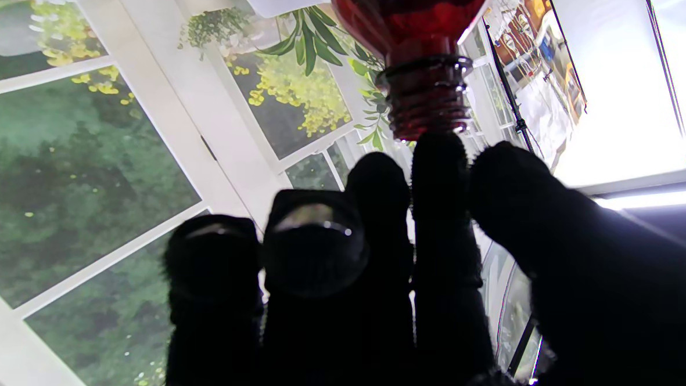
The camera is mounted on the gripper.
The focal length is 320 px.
Distance of the surface at (424, 92) from the lens? Write numbers in words. Answer: eleven centimetres
I want to know how far the bottle at pixel (428, 95) is from the surface at (643, 129). Write numbers in words. Answer: four hundred forty-four centimetres
From the camera, how far is the bottle at pixel (428, 95)? Write numbers in words. Answer: eleven centimetres
How much more depth does the surface at (643, 129) have than the surface at (220, 109)? Write numbers in words. Answer: two hundred seventy-three centimetres
How far does the surface at (616, 40) sit from the surface at (220, 109)? Write numbers in words. Answer: four hundred four centimetres
